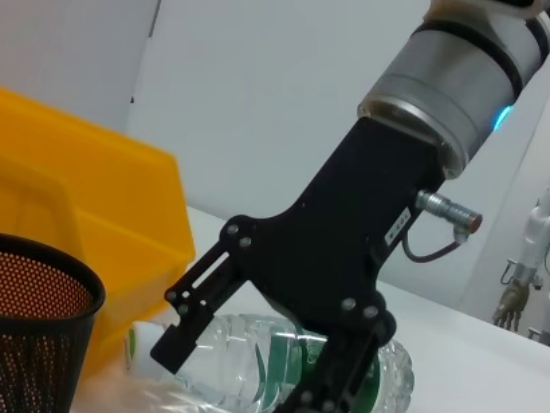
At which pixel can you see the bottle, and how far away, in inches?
(231, 361), 18.5 in
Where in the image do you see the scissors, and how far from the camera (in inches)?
no scissors in view
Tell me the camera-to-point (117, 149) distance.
21.6 in
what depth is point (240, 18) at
33.9 in
